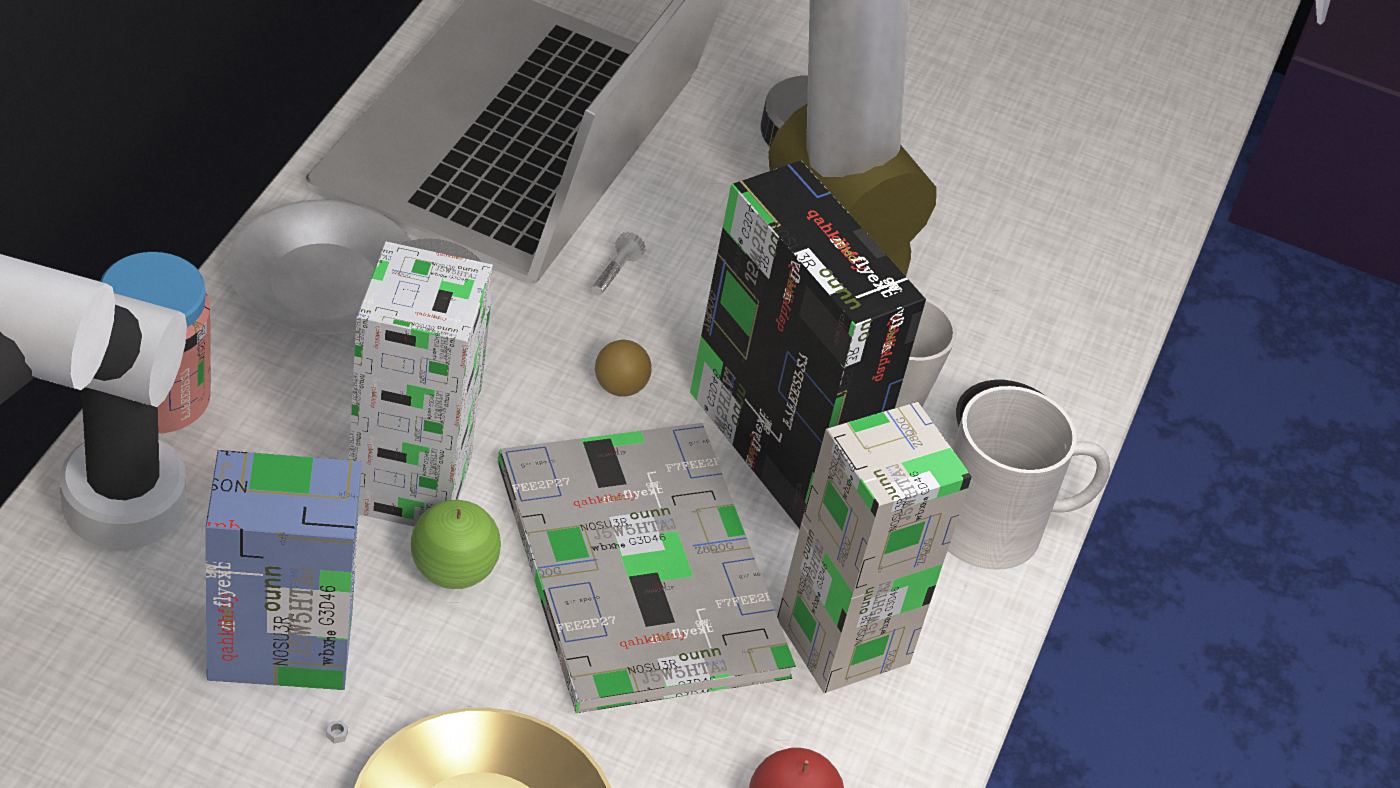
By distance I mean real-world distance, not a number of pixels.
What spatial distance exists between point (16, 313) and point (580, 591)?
1.545ft

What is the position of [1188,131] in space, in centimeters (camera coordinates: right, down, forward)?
(42.8, -23.0, 221.2)

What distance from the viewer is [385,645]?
1.718 m

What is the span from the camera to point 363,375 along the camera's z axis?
1.686m

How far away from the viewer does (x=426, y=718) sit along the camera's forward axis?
1.653 meters

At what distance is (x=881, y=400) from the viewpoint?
177.0 cm

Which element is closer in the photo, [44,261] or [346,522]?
[346,522]

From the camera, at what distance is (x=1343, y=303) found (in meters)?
3.497

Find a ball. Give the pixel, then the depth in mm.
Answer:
(623, 368), 1874 mm

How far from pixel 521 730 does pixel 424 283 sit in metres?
0.303

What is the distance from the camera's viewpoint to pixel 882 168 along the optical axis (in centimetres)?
190.0

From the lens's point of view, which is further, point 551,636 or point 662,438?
point 662,438

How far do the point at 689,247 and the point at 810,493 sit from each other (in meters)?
0.401

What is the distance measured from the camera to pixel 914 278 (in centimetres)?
203.7

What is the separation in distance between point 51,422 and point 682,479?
2.764 ft

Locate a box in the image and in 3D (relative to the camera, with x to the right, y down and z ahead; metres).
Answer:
(871, 545), at (0.110, 0.098, 1.625)

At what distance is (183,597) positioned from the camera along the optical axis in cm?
172.2

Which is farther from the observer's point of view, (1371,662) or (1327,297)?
(1327,297)

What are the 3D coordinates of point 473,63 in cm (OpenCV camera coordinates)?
(-19.1, -27.8, 212.4)
